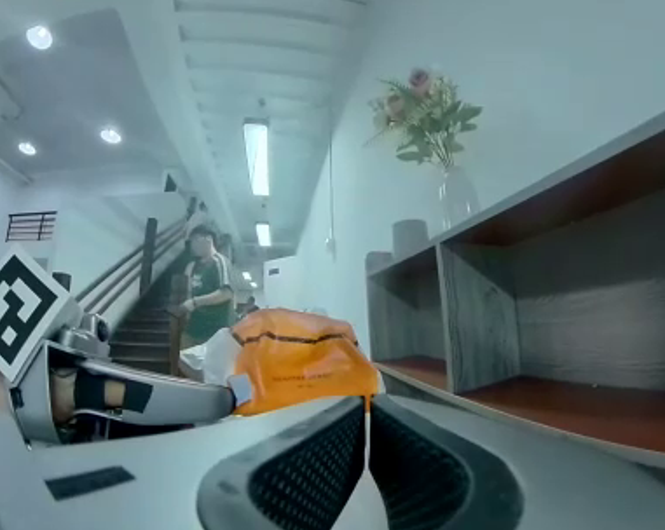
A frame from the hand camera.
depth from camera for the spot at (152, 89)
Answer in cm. 174.5 cm.
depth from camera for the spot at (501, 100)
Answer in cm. 35.0 cm.
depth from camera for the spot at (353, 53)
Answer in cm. 137.9 cm.
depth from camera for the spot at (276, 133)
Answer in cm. 261.2 cm.
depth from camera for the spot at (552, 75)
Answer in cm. 24.7 cm.
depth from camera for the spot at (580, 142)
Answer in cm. 22.4 cm.
